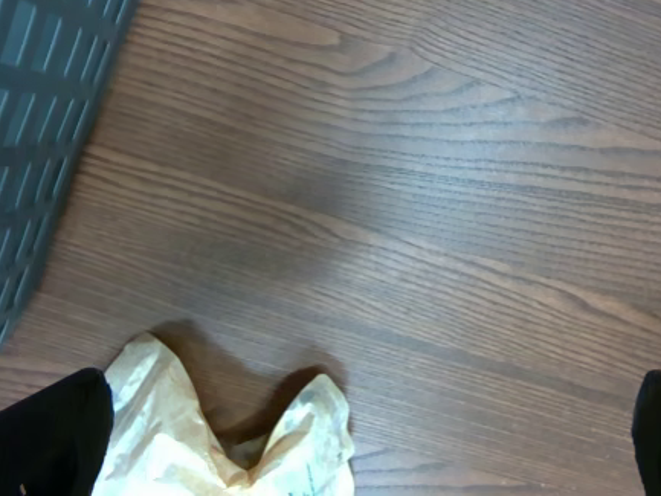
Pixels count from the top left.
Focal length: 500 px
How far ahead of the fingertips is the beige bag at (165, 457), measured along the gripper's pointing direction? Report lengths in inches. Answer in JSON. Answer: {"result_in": 5.6}
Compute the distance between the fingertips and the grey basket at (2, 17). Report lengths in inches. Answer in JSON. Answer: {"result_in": 7.7}
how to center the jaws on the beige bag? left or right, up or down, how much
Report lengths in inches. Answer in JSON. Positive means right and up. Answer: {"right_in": -5.0, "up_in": -7.8}
